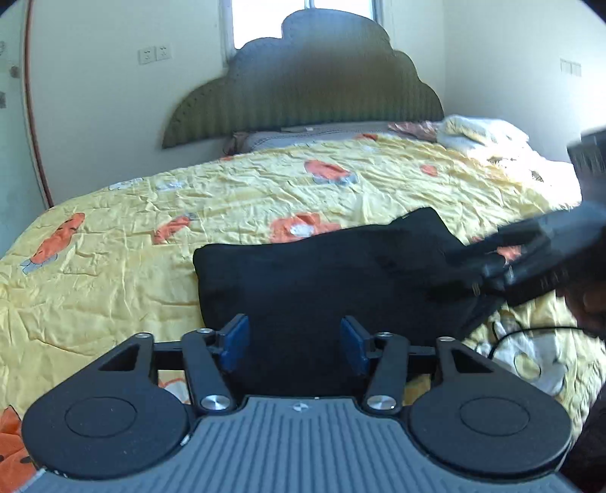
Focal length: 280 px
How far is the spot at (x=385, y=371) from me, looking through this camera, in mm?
75 mm.

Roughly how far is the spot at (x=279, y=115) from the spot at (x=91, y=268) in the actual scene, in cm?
141.2 cm.

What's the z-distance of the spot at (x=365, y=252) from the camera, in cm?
28.0 cm.

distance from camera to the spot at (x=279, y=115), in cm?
146.0 cm.

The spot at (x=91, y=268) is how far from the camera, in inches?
12.2 in.

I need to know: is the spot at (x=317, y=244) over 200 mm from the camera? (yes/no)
Yes.

